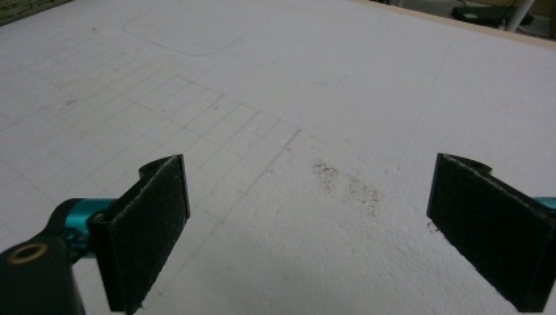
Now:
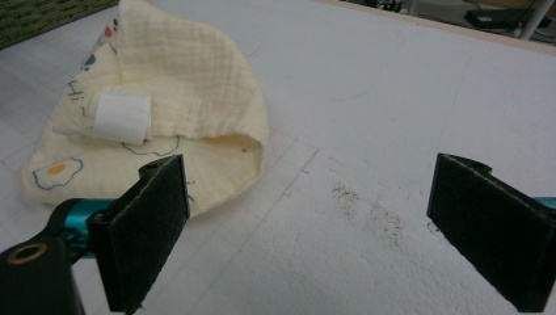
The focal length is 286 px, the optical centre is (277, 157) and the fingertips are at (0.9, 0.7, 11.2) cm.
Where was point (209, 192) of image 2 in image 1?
[192, 169]
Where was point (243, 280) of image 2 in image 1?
[224, 249]
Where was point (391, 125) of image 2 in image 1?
[372, 106]
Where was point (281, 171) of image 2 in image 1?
[263, 149]
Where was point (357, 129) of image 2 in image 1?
[338, 110]
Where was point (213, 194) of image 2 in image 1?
[196, 171]
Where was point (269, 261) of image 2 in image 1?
[250, 232]
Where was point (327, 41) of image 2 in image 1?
[312, 28]
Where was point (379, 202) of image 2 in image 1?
[358, 177]
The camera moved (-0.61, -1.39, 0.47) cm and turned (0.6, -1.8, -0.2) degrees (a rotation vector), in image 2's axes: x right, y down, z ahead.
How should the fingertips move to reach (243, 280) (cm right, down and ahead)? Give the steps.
Same point in image 1: (224, 249)
Lens distortion: small
Without the rotation = (224, 249) rotated by (-0.6, 1.8, 0.2) degrees = (233, 252)
Parallax in y = 252 - 280 = -28 px
Pixels from centre = 252 - 157 = 95 px
Depth = (focal length · move down - pixels from centre · move ahead) / parallax = (286 · (-1.39) - 95 · 0.47) / (-28) = (-397.54 - 44.65) / (-28) = -442.19 / (-28) = 15.8 cm
Right of the camera = (x - centre x) · depth / focal length = (243 - 277) · 15.8 / 286 = -1.9 cm
Down from the camera = (y - centre y) · depth / focal length = (280 - 157) · 15.8 / 286 = 6.8 cm
From the fingertips = (right, down, depth) - fingertips = (-1.9, 6.8, 15.8) - (0.9, 0.7, 11.2) = (-2.8, 6.1, 4.6) cm
Is that point where the fingertips would close? no
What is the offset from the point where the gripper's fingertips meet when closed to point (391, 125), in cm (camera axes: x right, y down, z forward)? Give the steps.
Same point in image 1: (372, 106)
Lens distortion: small
Without the rotation = (372, 106) rotated by (-0.6, 1.8, 0.2) degrees = (382, 109)
Parallax in y = 109 - 125 = -16 px
Pixels from centre = 109 - 157 = -48 px
Depth = (focal length · move down - pixels from centre · move ahead) / parallax = (286 · (-1.39) - (-48) · 0.47) / (-16) = (-397.54 - (-22.56)) / (-16) = -374.98 / (-16) = 23.4 cm
Right of the camera = (x - centre x) · depth / focal length = (391 - 277) · 23.4 / 286 = 9.3 cm
Down from the camera = (y - centre y) · depth / focal length = (125 - 157) · 23.4 / 286 = -2.6 cm
From the fingertips = (right, down, depth) - fingertips = (9.3, -2.6, 23.4) - (0.9, 0.7, 11.2) = (8.4, -3.3, 12.2) cm
Is that point where the fingertips would close? no
